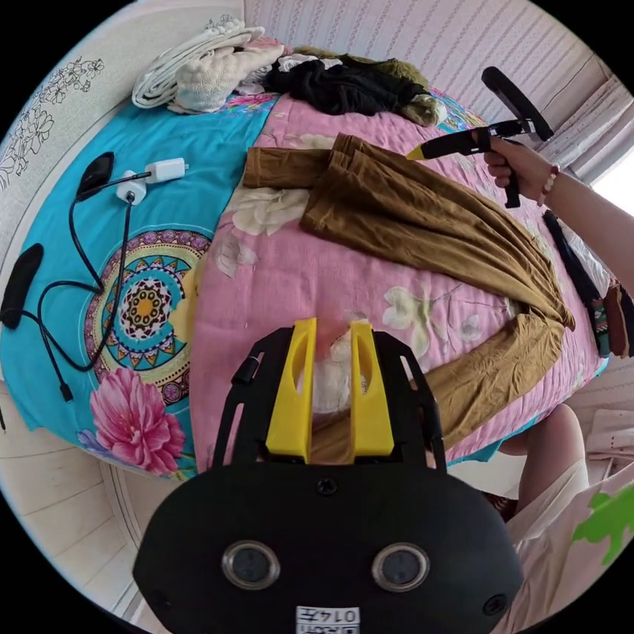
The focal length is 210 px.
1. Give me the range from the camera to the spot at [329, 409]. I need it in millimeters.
161mm
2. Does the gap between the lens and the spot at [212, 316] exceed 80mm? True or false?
true
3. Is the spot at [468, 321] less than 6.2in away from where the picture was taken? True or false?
false
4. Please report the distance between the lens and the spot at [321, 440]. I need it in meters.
0.152m
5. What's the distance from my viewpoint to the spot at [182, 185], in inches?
8.6in
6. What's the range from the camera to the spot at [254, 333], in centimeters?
16.4cm
